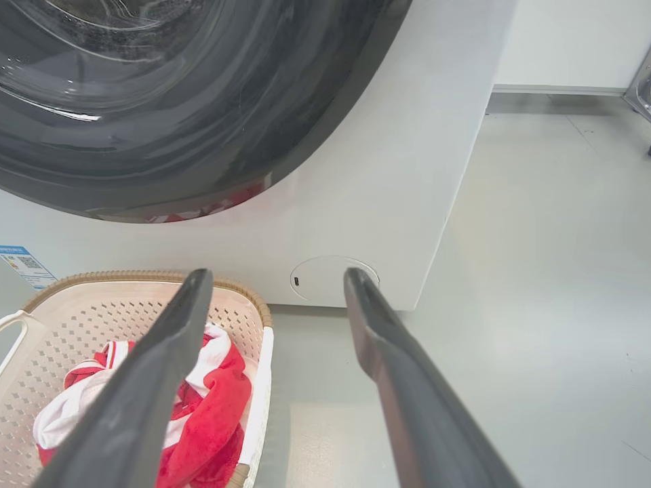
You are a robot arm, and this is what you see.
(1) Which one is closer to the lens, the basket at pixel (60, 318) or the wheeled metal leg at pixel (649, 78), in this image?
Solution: Should be the basket.
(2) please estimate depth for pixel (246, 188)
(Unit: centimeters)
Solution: Approximately 29.5 cm.
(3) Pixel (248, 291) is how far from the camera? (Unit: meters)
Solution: I'd estimate 0.332 m.
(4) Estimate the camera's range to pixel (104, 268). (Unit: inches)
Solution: It's roughly 16.7 in from the lens.
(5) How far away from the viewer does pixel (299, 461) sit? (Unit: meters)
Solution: 0.341 m or so.
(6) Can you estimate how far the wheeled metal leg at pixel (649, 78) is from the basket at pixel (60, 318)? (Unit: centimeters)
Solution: Just about 126.7 cm.
